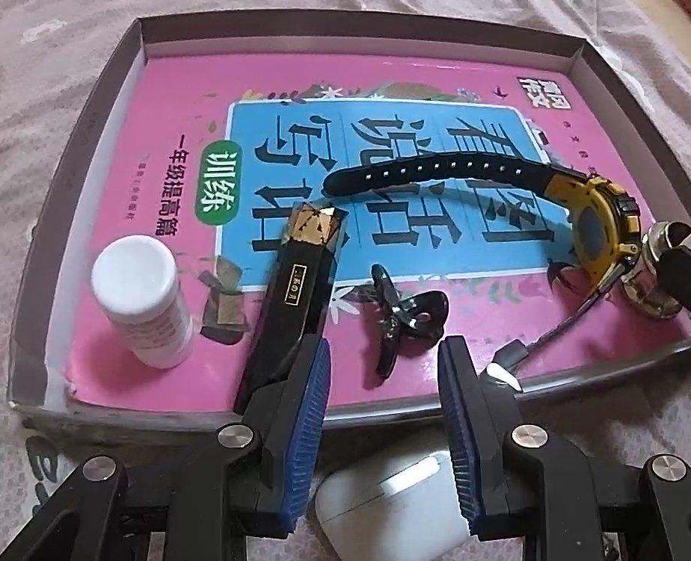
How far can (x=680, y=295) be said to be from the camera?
140mm

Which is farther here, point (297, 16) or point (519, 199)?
point (297, 16)

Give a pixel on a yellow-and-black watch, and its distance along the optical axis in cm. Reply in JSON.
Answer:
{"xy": [590, 211], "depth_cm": 17.8}

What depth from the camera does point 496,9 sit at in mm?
341

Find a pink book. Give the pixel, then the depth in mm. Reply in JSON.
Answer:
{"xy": [172, 121], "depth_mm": 220}

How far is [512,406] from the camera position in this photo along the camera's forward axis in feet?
0.297

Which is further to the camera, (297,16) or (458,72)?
(458,72)

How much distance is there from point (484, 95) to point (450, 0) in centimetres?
15.4

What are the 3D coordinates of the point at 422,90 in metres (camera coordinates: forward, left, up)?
(0.252, -0.045, 0.112)

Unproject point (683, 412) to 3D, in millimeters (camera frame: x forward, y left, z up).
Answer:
(172, -159, -69)

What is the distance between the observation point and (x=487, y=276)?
189mm

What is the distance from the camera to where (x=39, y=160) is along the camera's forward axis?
7.85 inches

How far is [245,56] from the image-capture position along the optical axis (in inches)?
9.92

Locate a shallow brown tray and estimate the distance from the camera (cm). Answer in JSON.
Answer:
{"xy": [95, 178], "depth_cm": 18.9}

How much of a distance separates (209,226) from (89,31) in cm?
20.9

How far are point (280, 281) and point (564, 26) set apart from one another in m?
0.380

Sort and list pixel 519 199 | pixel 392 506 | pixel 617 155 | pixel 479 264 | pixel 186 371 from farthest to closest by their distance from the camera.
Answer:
pixel 617 155 > pixel 519 199 > pixel 479 264 > pixel 186 371 > pixel 392 506

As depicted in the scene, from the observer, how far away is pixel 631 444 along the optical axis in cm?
16.4

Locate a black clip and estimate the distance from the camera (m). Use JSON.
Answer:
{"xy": [401, 316], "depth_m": 0.160}

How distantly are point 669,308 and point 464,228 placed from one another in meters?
0.108

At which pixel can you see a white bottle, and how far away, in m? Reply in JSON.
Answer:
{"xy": [140, 300], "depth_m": 0.121}

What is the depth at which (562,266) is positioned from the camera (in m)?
0.195

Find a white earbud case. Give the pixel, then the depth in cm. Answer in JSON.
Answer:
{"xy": [389, 501], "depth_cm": 13.8}
